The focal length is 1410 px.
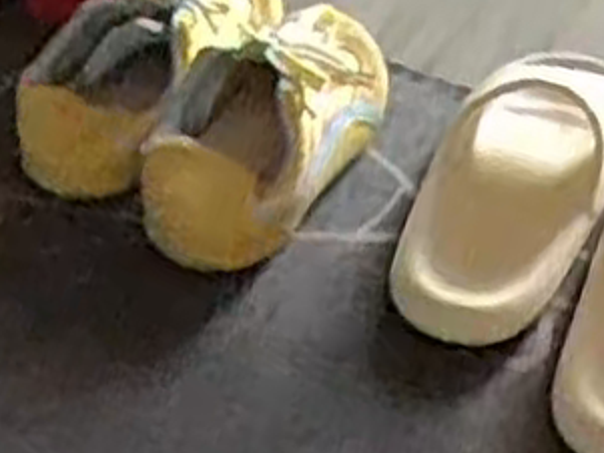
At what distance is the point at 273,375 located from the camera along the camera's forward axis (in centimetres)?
77.8

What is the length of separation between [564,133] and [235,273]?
23.5cm

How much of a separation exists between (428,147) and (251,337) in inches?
8.74

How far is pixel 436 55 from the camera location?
119.3 cm

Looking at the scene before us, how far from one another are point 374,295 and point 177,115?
6.66 inches

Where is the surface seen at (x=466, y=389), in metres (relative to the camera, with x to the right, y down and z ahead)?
(0.092, 0.091, 0.783)

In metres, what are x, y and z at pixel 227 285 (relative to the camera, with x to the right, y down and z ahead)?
(-0.044, 0.035, 0.835)

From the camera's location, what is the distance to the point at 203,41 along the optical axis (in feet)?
2.87

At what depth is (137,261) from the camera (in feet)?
2.75

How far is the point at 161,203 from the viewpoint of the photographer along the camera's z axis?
0.83 m

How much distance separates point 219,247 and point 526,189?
200 millimetres

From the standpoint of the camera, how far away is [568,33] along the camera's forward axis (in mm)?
1207

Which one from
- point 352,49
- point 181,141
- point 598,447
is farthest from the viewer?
point 352,49

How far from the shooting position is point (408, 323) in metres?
0.81

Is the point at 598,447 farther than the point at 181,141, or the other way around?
the point at 181,141

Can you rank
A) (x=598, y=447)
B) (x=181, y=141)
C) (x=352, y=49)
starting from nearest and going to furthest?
(x=598, y=447) → (x=181, y=141) → (x=352, y=49)

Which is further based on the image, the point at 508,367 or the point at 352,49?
the point at 352,49

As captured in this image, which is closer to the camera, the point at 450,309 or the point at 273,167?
the point at 450,309

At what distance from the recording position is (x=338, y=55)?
0.91 m

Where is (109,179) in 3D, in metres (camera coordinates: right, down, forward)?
(-0.119, -0.029, 0.881)

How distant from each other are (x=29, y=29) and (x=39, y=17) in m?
0.01

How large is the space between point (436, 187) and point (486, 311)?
90mm

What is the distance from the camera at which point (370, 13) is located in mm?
1175
